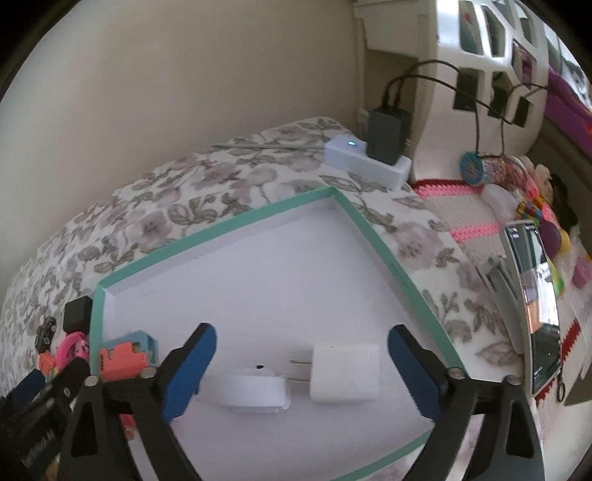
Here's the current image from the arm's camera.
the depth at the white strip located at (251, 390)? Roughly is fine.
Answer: The camera is 11cm from the white strip located at (251, 390).
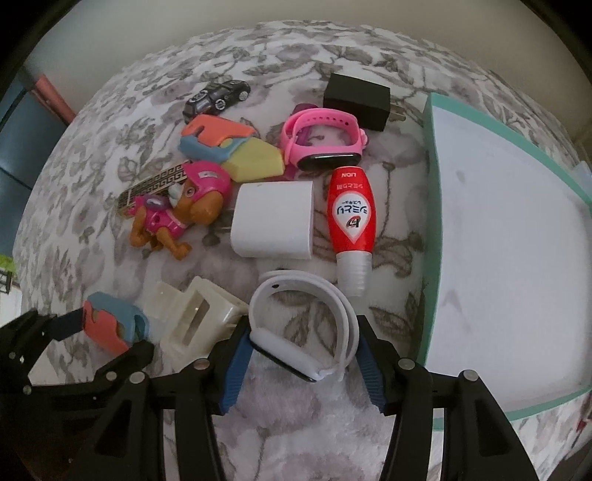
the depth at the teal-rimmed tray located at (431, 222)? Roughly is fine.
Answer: The camera is 12cm from the teal-rimmed tray located at (431, 222).
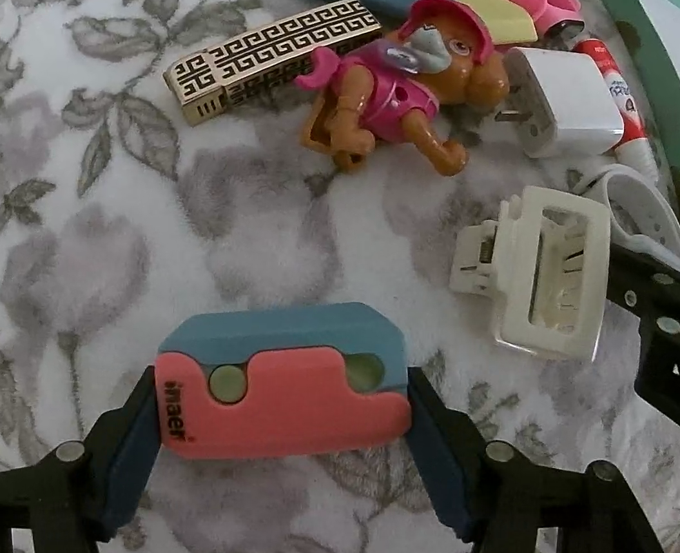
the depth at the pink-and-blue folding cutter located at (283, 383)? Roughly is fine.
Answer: The camera is 10cm from the pink-and-blue folding cutter located at (283, 383).
